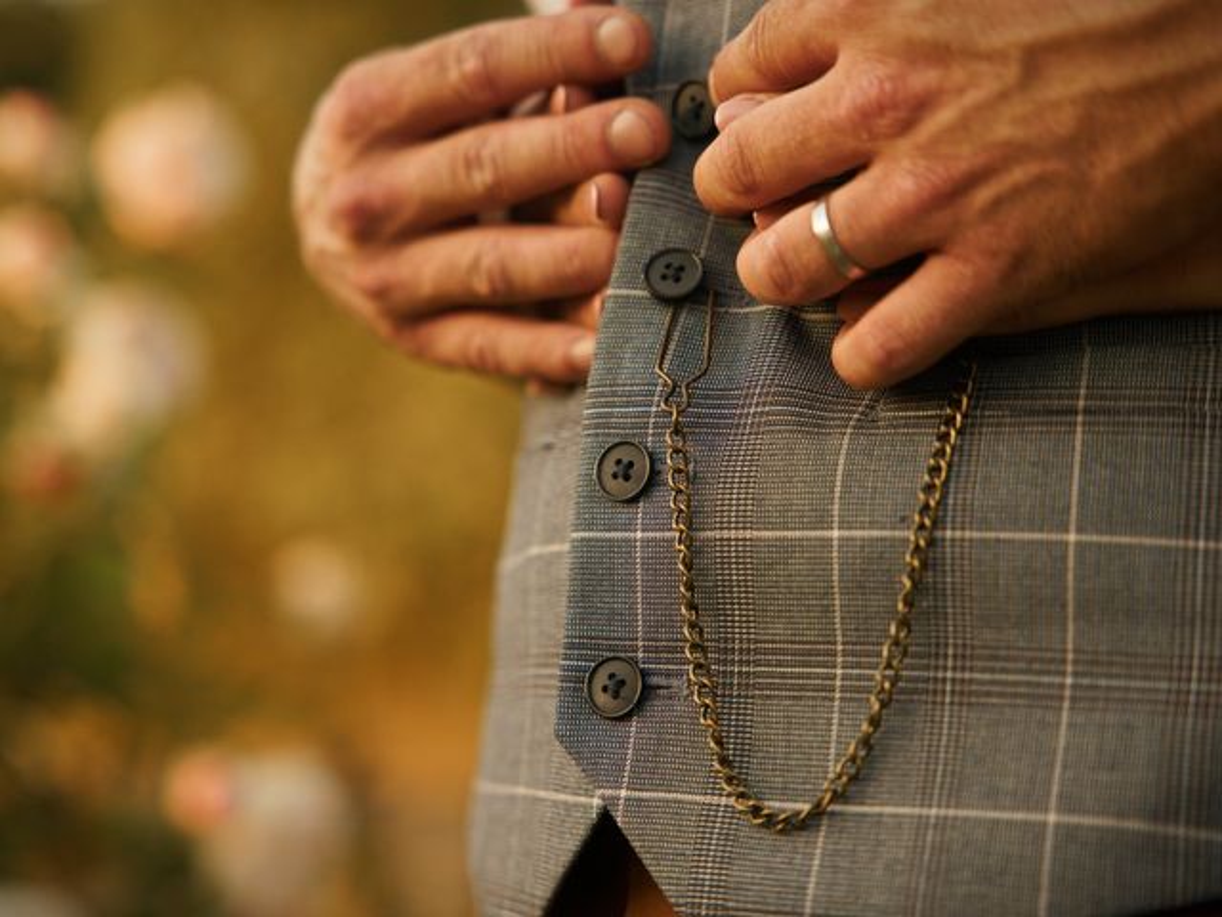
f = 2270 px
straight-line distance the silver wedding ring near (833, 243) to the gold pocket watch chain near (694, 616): 10.4 cm.
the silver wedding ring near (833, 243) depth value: 57.3 cm.
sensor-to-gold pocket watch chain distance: 59.5 cm.
